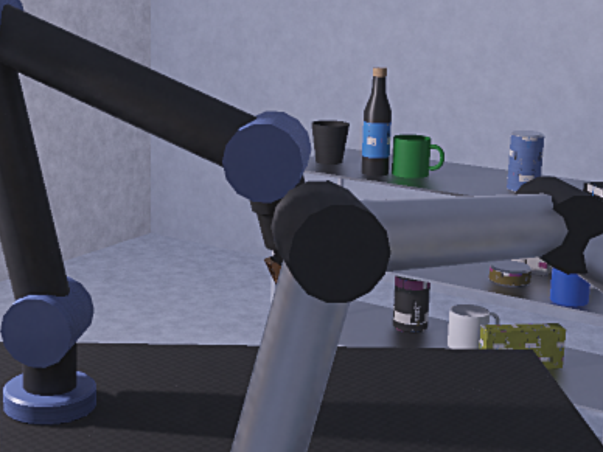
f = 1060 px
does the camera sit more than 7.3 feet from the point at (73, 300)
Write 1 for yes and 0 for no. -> 0
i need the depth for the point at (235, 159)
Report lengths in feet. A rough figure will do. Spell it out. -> Five feet
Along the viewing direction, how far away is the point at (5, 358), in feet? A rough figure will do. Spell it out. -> Six feet
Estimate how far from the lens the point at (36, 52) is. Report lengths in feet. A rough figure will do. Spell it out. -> Five feet
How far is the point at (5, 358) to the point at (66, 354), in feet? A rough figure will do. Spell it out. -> One foot
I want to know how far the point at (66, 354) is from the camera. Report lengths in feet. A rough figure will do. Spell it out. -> Five feet
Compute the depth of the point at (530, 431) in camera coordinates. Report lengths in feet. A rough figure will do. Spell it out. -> Five feet
